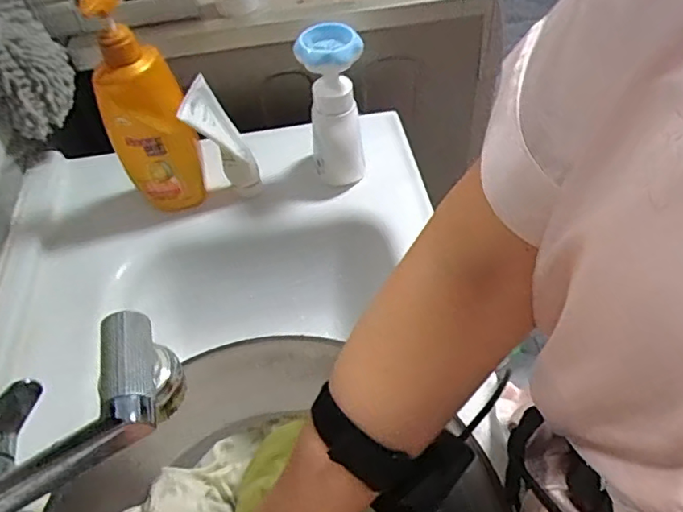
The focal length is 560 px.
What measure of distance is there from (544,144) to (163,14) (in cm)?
63.7

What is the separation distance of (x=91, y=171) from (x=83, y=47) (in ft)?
0.525

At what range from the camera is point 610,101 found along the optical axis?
0.696ft

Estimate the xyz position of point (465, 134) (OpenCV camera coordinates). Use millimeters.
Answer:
(209, -206, 946)

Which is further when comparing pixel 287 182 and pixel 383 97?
pixel 383 97

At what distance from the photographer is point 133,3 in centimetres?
69.9

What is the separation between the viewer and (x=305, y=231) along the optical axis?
69.7 cm

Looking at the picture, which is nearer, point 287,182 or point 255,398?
point 255,398

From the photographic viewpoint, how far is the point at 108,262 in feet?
2.143

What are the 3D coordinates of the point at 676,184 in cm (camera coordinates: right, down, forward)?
(10.3, -2.2, 17.2)

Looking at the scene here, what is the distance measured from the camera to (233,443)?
550mm

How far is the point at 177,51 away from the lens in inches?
28.60

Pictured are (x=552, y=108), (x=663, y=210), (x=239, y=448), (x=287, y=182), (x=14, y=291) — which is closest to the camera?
(x=663, y=210)

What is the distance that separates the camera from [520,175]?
0.840 ft

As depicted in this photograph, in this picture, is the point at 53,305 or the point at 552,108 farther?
the point at 53,305

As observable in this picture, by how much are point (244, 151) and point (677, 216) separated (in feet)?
1.824

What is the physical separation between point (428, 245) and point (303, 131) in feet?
1.687

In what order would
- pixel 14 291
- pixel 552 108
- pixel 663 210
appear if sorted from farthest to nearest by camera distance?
pixel 14 291, pixel 552 108, pixel 663 210

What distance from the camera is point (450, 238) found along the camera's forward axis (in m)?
0.305

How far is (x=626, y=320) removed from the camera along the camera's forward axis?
19.9cm

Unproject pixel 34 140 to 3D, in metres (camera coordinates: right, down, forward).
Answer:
(-0.379, -0.143, 0.690)

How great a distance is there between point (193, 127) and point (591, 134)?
48.1 cm

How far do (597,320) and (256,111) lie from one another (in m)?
0.672
